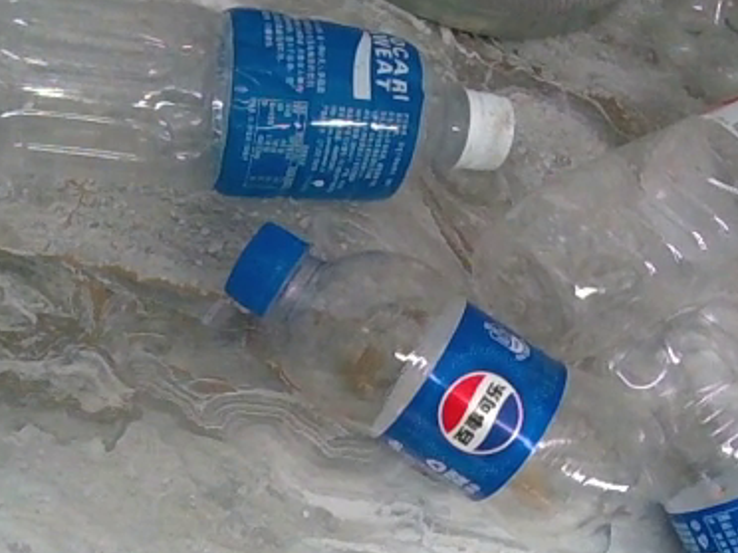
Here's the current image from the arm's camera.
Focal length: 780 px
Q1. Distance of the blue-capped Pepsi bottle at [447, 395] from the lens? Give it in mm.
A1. I'd estimate 244 mm.

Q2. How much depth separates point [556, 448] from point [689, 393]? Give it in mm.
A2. About 47 mm further away.

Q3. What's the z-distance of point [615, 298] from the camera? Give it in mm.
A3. It's 292 mm away.

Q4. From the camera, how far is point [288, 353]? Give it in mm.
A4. The camera is 270 mm from point [288, 353].

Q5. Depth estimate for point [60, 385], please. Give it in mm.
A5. 265 mm or so.

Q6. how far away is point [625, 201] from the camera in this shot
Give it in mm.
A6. Point [625, 201] sits about 295 mm away.

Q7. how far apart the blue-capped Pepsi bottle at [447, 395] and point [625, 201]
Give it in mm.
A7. They're about 108 mm apart.

